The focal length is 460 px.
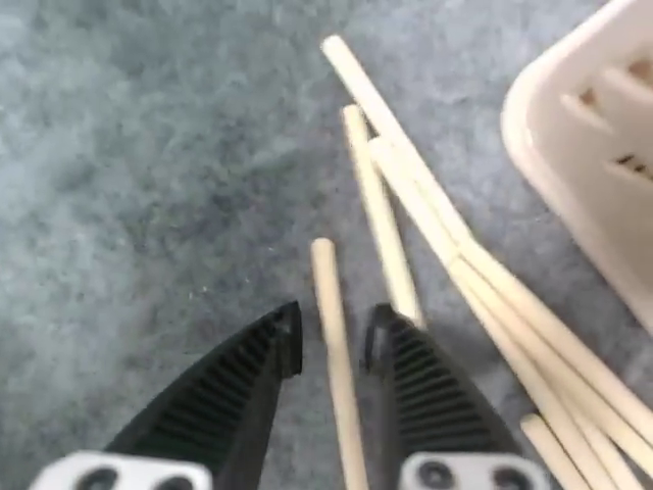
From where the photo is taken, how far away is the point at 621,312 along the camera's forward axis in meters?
0.133

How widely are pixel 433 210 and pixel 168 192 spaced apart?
0.078 meters

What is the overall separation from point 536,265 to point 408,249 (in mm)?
37

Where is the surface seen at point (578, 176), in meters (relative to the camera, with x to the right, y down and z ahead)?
(0.072, -0.018, 0.131)

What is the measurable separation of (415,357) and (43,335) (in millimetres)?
109

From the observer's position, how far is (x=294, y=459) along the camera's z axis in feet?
0.448

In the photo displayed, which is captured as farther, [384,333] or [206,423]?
[384,333]

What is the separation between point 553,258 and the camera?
134mm

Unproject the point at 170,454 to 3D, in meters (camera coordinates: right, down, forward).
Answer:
(-0.025, 0.036, 0.078)

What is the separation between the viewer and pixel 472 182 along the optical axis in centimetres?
13.5

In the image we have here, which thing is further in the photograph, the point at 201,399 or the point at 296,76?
the point at 296,76

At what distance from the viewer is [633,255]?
129 mm

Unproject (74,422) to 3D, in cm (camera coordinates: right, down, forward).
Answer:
(-7.4, 5.4, 13.9)

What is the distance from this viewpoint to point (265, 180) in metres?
0.137

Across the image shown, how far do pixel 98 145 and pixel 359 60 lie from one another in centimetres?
8.2

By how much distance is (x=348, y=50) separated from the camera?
136 millimetres

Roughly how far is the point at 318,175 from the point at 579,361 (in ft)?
0.294

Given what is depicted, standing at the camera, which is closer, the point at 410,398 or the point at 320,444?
the point at 410,398

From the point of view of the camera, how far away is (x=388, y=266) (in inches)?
5.29

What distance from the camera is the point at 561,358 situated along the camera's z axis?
0.130m

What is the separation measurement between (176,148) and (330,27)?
0.190 feet
